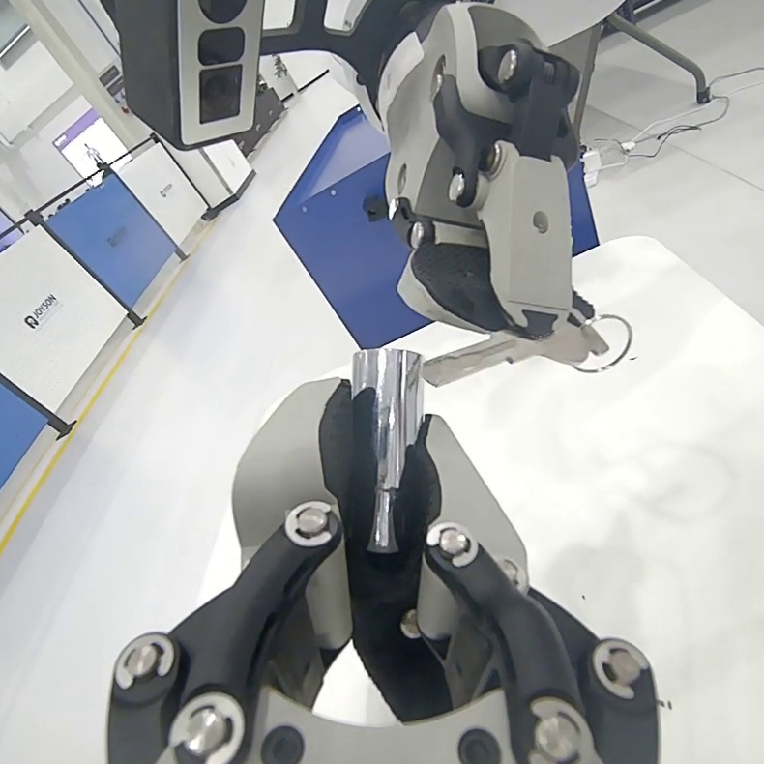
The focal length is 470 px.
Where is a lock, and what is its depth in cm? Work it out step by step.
Position in the image: (392, 429)
Edge pixels: (387, 349), (387, 552)
Apparent size = 552 - 349 = 203 px
Physical size ~ 5.0 cm
Depth = focal length * physical size / apparent size = 470 * 5.0 / 203 = 11.6 cm
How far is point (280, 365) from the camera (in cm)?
225.0
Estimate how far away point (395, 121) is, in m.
0.173
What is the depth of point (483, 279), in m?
0.135
